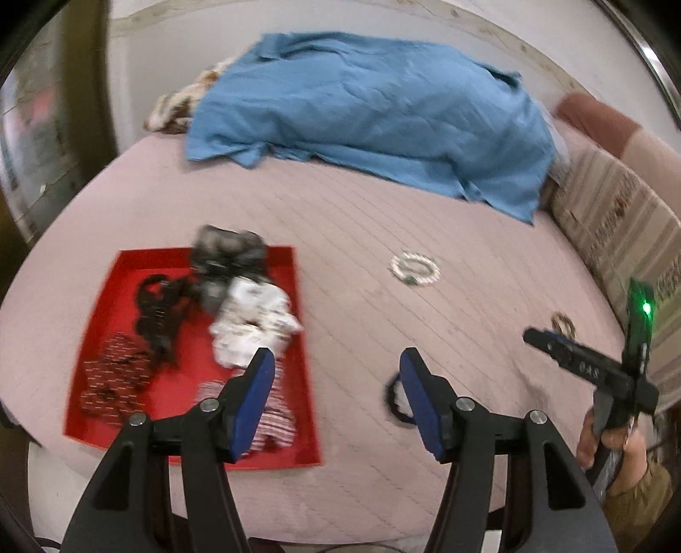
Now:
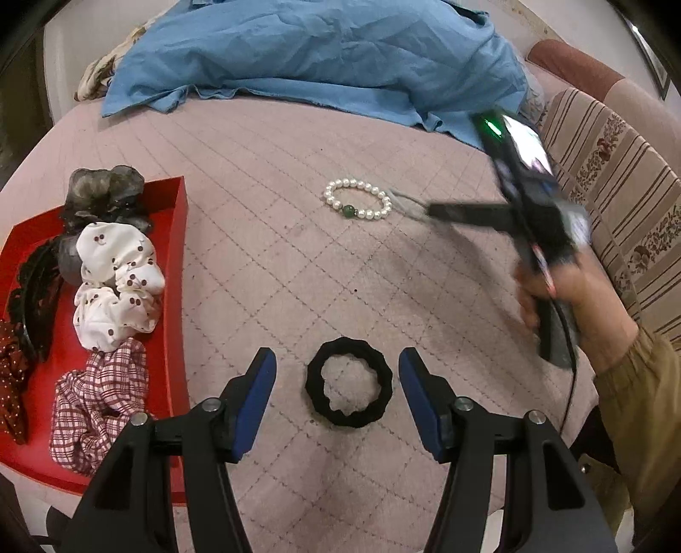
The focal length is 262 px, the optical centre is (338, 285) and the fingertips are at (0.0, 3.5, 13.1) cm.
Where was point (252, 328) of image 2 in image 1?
[351, 361]
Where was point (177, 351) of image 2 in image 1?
[306, 372]
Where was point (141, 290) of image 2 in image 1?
[285, 331]
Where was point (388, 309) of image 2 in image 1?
[437, 353]
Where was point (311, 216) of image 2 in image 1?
[384, 283]
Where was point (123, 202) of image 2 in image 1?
[250, 261]
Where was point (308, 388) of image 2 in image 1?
[385, 399]
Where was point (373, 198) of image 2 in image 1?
[428, 270]
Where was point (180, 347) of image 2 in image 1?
[307, 371]
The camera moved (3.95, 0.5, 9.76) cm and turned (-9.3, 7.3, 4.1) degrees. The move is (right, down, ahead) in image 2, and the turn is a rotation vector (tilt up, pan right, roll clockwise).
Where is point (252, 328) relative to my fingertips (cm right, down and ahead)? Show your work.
Match in image 1: (351, 361)
Lens distortion: too large to triangulate
Depth by eye ≈ 16.4 cm
Right of the camera ≈ -5.6 cm
Down from the camera ≈ 2.8 cm
Offset = (right, down, depth) - fingertips = (-5.6, 2.8, 16.4) - (0.0, 3.5, 13.1) = (-5.6, -0.7, 3.3) cm
Between the fingers? no
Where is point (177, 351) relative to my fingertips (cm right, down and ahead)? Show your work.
Match in image 1: (306, 372)
Lens distortion: too large to triangulate
Depth by eye ≈ 12.8 cm
Right of the camera ≈ -9.3 cm
Down from the camera ≈ 3.9 cm
Offset = (right, down, depth) - fingertips = (-9.3, 3.9, 12.8) - (0.0, 3.5, 13.1) = (-9.3, 0.4, -0.3) cm
Between the fingers? no
